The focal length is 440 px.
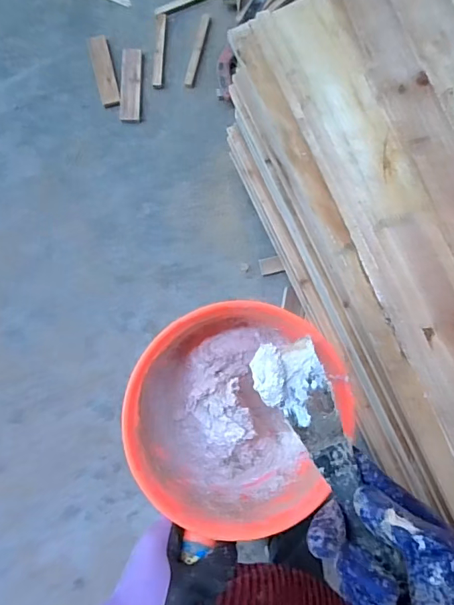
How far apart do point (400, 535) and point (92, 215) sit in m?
0.998

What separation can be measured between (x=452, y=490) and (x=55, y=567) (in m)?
0.931

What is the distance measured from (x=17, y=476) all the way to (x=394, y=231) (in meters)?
1.035

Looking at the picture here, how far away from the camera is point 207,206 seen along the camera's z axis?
111.5cm

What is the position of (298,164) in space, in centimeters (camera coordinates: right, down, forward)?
(9.5, -18.3, 57.9)

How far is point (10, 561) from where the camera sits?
104.4cm

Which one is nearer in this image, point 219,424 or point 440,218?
point 219,424

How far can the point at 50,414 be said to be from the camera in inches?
42.41

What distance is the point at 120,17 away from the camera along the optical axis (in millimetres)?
1169

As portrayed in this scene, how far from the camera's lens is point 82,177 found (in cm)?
111.8

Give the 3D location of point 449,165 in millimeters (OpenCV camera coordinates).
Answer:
(291, -179, 571)

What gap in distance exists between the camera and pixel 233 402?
40.1 centimetres

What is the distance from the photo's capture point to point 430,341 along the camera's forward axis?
0.560 meters

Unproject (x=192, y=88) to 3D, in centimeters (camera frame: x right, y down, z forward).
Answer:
(-9.0, -55.9, 113.8)

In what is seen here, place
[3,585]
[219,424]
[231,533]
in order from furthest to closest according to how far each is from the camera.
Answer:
[3,585] > [219,424] > [231,533]

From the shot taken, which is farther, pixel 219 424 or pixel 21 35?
pixel 21 35

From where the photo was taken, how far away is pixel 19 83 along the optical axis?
1.182 meters

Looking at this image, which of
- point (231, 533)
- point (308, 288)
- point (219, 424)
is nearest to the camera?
point (231, 533)

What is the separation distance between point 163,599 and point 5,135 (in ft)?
3.889

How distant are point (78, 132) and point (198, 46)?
1.275 feet

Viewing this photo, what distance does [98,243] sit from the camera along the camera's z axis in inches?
42.57

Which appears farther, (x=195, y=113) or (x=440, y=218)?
(x=195, y=113)

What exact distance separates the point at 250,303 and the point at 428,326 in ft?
0.992
